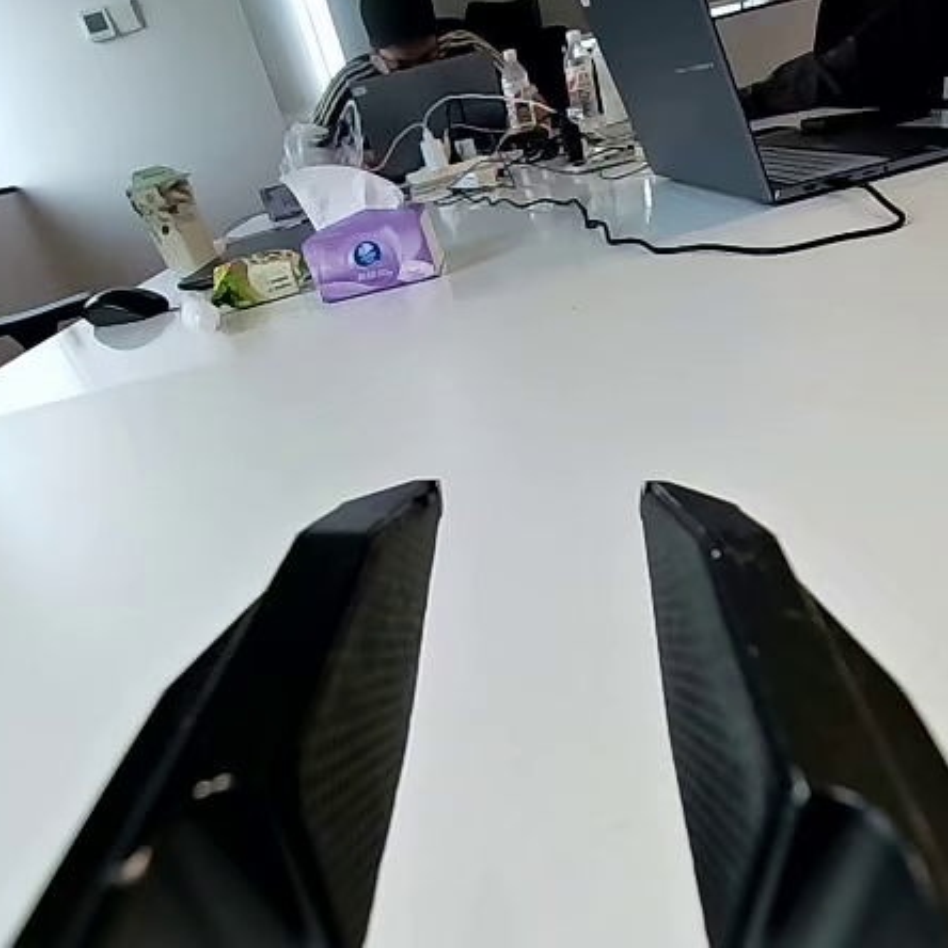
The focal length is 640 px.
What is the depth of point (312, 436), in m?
0.39
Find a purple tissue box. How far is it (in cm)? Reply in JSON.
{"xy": [381, 248], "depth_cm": 65.1}
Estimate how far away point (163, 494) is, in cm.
35.8
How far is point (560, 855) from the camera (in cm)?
14.7
